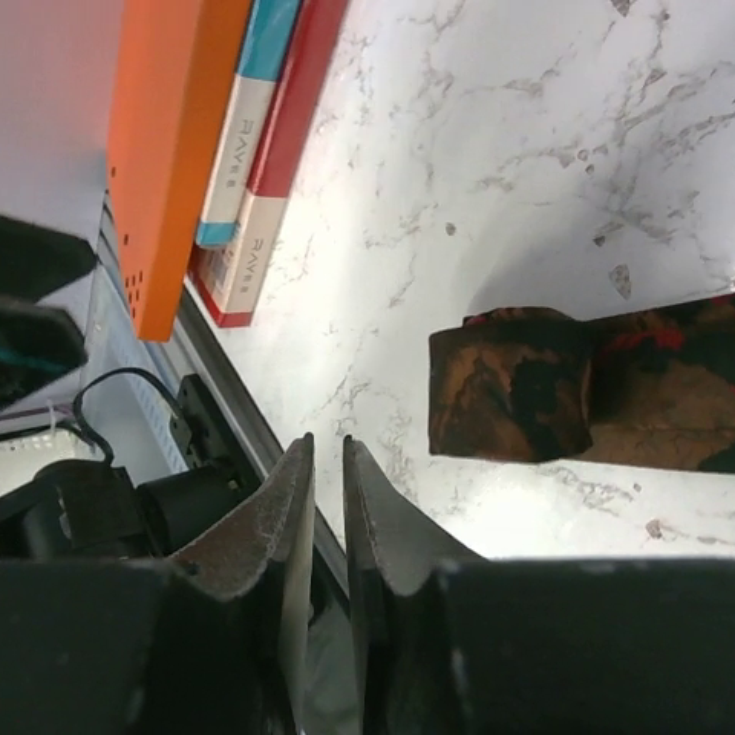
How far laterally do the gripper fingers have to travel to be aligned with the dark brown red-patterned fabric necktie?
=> right 10 centimetres
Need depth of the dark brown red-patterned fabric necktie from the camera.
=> approximately 16 centimetres
